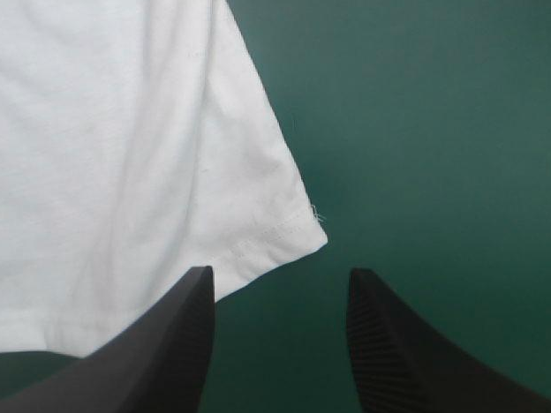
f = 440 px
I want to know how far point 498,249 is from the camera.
9.4 inches.

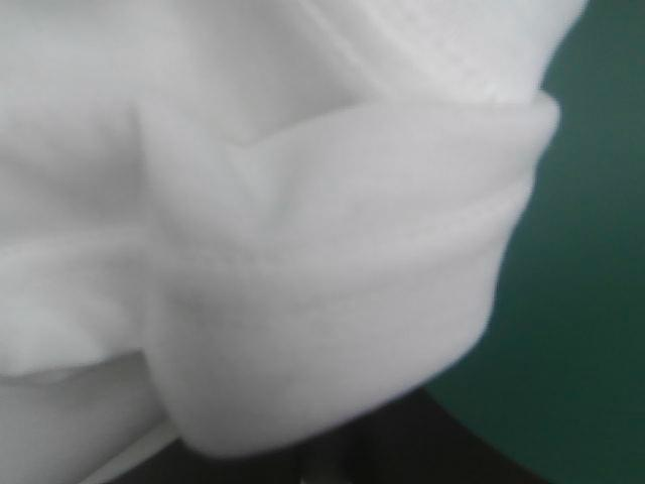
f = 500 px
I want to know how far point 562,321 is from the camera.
5.8 inches.

